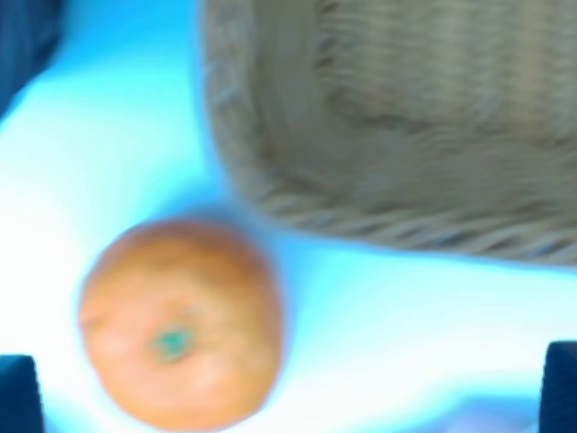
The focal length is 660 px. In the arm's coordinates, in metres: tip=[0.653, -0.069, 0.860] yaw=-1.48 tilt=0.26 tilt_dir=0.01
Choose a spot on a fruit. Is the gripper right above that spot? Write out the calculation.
Fruit: at (181, 319)
Going straight down, the gripper lands at: (273, 262)
Error right in the picture ≈ -0.029 m
Error up in the picture ≈ -0.011 m
Picture right, in the arm's axes = (cos(yaw), sin(yaw)) = (cos(-1.48), sin(-1.48)) = (0.091, -0.996)
Picture up, in the arm's axes = (-sin(yaw), cos(yaw)) = (0.996, 0.091)
Move = error right · picture right + error up · picture up = -0.029 · (0.091, -0.996) + (-0.011) · (0.996, 0.091) = (-0.014, 0.028) m
New position = tip + move = (0.653, -0.069) + (-0.014, 0.028) = (0.639, -0.041) m
Distance to move = √((-0.014)² + 0.028²) = 0.031 m
Lined up (within 0.02 m)? 0.031 ≥ 0.02, so no
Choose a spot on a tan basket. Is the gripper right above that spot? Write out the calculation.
Tan basket: at (408, 97)
Going straight down, the gripper lands at: (273, 262)
Error right in the picture ≈ 0.047 m
Error up in the picture ≈ 0.056 m
Picture right, in the arm's axes = (cos(yaw), sin(yaw)) = (cos(-1.48), sin(-1.48)) = (0.091, -0.996)
Picture up, in the arm's axes = (-sin(yaw), cos(yaw)) = (0.996, 0.091)
Move = error right · picture right + error up · picture up = 0.047 · (0.091, -0.996) + 0.056 · (0.996, 0.091) = (0.060, -0.042) m
New position = tip + move = (0.653, -0.069) + (0.060, -0.042) = (0.713, -0.111) m
Distance to move = √(0.060² + (-0.042)²) = 0.073 m
Lined up (within 0.02 m)? 0.073 ≥ 0.02, so no
